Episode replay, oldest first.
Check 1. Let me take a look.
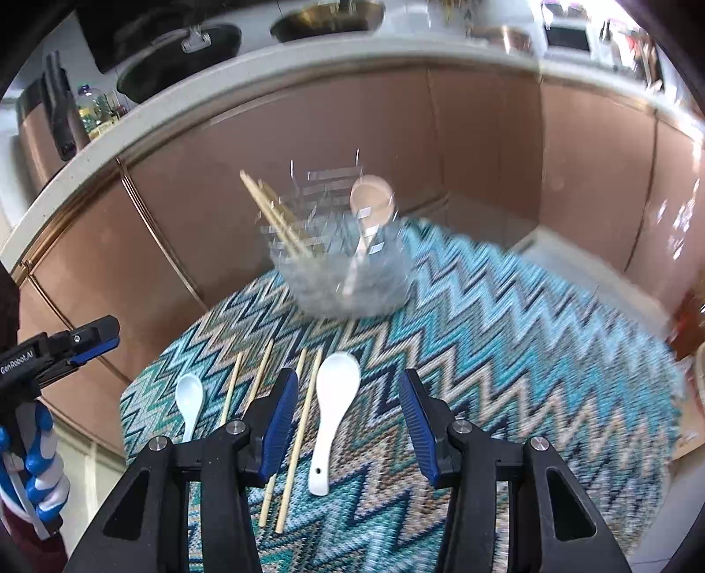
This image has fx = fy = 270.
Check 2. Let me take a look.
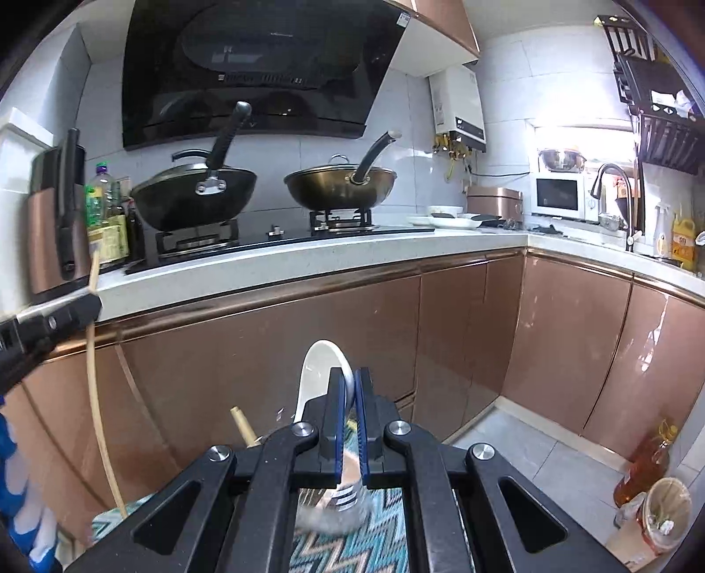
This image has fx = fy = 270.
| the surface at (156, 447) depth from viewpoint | 13 inches |
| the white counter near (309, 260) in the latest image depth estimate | 16 inches |
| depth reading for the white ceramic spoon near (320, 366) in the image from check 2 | 6 inches |
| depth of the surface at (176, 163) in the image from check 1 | 11 inches |
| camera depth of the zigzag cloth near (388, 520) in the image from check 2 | 12 inches |
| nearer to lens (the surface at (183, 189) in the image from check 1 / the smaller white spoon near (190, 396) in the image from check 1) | The smaller white spoon near (190, 396) in the image from check 1 |
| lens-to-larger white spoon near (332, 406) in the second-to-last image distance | 9 inches |
